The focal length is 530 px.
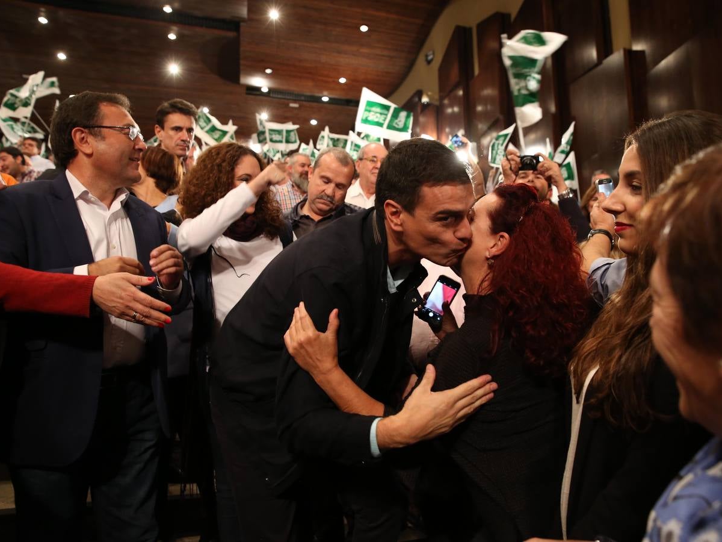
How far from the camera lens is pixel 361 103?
4.79 meters

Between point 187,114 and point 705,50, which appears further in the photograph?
point 705,50

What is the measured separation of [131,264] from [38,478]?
0.69 m

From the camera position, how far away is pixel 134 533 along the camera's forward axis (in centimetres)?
180

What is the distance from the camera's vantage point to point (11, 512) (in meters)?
2.41

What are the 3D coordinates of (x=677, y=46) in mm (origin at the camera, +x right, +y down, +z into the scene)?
(2855, -2019, 4730)

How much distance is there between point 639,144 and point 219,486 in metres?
1.76

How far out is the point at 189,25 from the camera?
8834 millimetres

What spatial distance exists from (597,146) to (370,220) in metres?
4.98

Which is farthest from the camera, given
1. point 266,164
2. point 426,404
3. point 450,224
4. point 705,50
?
point 705,50

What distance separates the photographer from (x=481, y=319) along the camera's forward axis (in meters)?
1.37

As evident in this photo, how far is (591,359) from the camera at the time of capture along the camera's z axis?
113cm

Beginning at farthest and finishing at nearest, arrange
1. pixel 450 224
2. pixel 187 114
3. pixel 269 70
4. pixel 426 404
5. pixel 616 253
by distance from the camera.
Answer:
pixel 269 70, pixel 187 114, pixel 616 253, pixel 450 224, pixel 426 404

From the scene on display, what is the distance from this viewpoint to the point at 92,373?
1635mm

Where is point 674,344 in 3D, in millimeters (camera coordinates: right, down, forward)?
(362, 84, 605)

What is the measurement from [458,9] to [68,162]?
8.34m

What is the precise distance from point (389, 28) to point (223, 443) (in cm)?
915

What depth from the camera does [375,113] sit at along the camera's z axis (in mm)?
4925

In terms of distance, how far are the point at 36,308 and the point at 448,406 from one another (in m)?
1.18

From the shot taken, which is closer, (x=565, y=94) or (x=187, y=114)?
(x=187, y=114)

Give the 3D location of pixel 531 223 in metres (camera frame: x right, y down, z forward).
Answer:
(0.48, -0.13, 1.48)

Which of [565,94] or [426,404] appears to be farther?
[565,94]

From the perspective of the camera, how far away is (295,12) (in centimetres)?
850
